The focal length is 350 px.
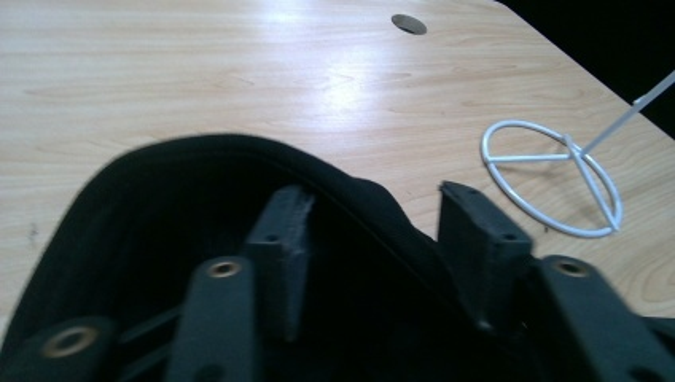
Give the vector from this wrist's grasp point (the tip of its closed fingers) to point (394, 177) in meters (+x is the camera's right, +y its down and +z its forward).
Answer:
(0.034, -0.018, 0.157)

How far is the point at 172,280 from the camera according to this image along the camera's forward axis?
0.144 m

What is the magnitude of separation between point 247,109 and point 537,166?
26.8 centimetres

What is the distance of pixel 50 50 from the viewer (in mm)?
267

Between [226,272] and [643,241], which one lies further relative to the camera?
[643,241]

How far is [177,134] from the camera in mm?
246

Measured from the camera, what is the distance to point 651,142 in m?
0.408

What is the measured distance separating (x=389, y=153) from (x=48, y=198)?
0.229 meters

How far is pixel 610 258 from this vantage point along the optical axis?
272 millimetres

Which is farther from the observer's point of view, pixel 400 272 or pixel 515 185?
pixel 515 185

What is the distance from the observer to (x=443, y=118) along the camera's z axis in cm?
33.5

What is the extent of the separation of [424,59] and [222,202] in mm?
340

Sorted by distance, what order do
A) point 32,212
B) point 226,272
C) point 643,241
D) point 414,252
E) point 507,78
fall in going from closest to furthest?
point 226,272, point 414,252, point 32,212, point 643,241, point 507,78

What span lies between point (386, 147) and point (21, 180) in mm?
243

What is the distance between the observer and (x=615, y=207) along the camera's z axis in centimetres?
31.0

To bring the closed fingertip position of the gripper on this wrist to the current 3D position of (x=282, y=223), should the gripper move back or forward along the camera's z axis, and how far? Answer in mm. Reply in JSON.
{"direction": "back", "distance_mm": 33}

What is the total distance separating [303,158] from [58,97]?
235 millimetres

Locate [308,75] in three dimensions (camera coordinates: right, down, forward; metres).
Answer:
(-0.028, -0.109, 0.325)

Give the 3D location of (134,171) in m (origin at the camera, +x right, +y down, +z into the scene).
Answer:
(-0.067, -0.007, 0.113)

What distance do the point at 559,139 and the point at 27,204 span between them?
0.441 m

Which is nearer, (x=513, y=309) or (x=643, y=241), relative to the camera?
(x=513, y=309)

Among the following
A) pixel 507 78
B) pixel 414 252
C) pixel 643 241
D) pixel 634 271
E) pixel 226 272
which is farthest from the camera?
pixel 507 78

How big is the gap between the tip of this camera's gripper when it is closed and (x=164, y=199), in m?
0.073

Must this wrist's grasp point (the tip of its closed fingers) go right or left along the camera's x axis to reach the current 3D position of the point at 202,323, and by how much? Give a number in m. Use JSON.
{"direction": "left", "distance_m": 0.032}

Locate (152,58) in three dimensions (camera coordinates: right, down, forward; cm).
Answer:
(-15.6, -11.2, 28.9)

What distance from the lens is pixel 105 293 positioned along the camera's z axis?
10.0 cm

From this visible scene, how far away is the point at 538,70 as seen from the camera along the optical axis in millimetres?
455
